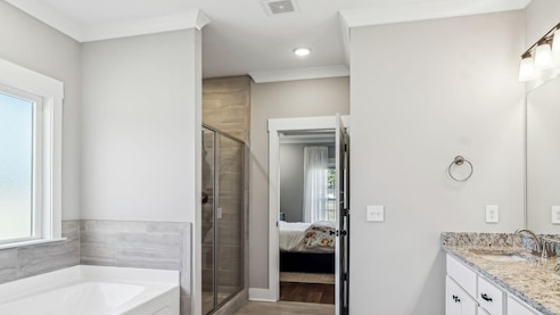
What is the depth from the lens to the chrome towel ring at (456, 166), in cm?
260.2
